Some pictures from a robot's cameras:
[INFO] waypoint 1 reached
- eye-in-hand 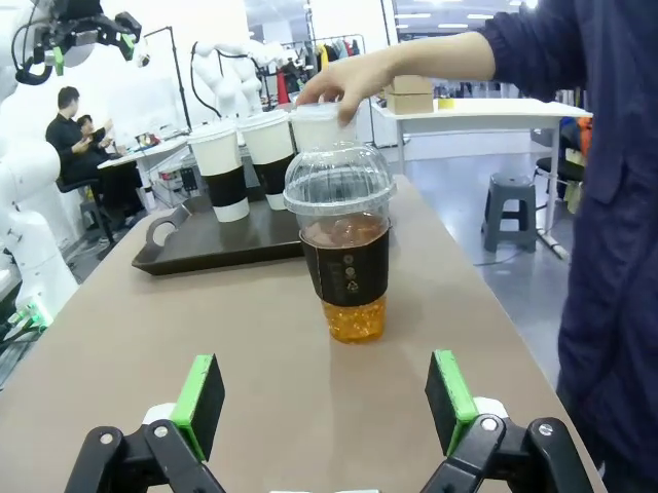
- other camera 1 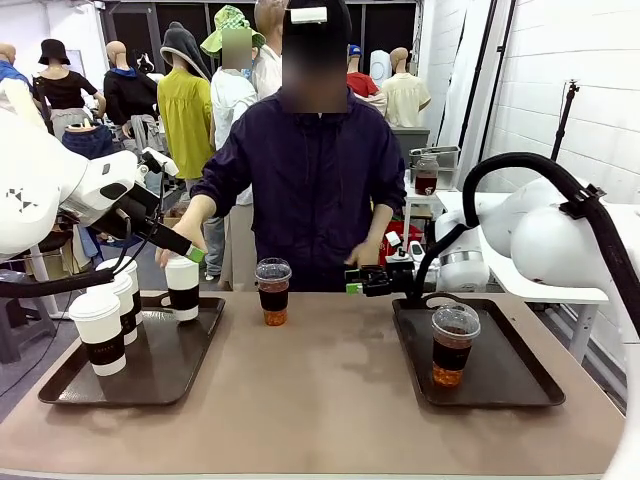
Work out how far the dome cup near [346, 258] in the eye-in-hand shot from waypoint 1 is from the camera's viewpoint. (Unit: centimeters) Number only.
28
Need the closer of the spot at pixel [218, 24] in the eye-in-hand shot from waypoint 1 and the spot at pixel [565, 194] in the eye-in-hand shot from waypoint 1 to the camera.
spot at pixel [565, 194] in the eye-in-hand shot from waypoint 1
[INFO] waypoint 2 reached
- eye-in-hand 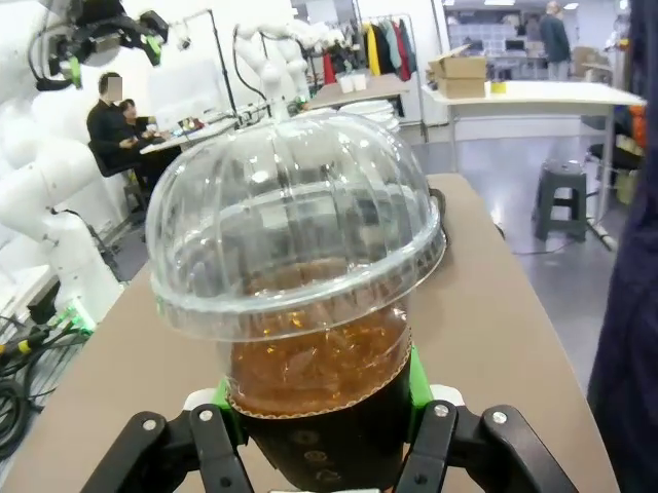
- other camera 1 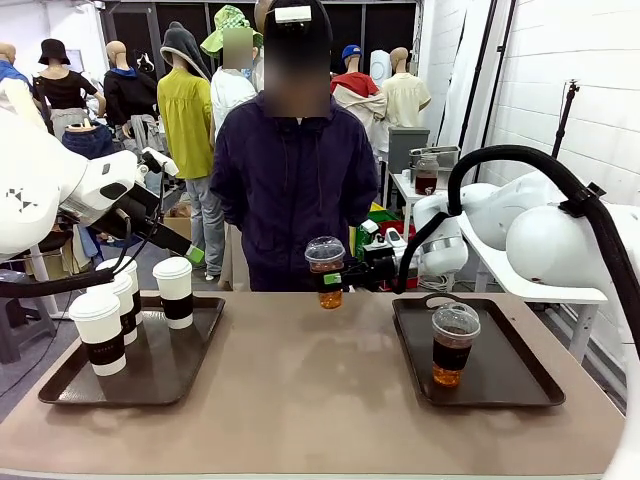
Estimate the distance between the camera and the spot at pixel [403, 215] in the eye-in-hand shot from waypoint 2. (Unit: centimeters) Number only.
9
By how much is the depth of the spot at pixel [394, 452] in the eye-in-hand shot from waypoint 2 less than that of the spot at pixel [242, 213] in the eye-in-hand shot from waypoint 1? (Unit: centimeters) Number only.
54
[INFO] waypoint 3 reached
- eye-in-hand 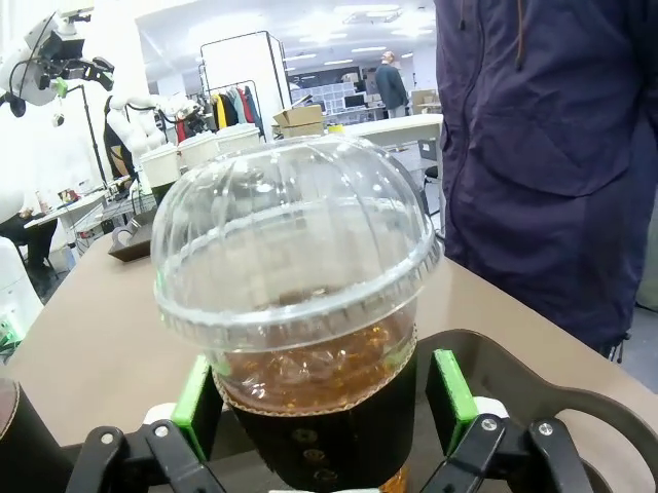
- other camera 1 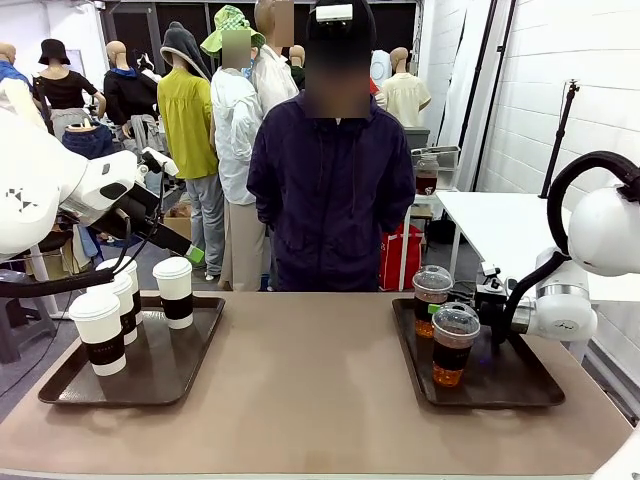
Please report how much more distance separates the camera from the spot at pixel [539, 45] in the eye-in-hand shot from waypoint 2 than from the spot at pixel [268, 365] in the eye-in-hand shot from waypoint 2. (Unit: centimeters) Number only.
425
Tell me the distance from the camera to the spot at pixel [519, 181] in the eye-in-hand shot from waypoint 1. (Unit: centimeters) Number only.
203
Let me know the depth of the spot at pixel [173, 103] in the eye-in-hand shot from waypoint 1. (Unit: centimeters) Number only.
224
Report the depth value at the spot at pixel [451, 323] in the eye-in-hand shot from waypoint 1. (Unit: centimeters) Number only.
35
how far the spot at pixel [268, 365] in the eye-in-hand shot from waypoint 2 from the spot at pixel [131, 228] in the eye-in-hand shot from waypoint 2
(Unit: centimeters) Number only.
379
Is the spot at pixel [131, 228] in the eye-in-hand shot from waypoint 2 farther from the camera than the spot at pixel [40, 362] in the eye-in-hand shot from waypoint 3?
yep
